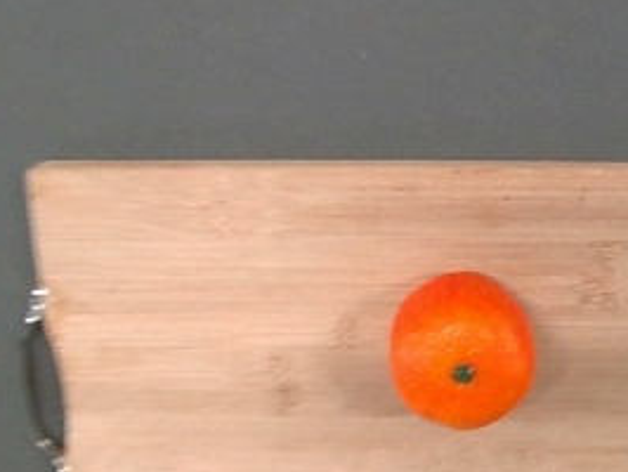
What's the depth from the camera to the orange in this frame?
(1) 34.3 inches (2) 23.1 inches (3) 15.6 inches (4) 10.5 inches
(3) 15.6 inches
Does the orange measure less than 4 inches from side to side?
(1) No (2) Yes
(2) Yes
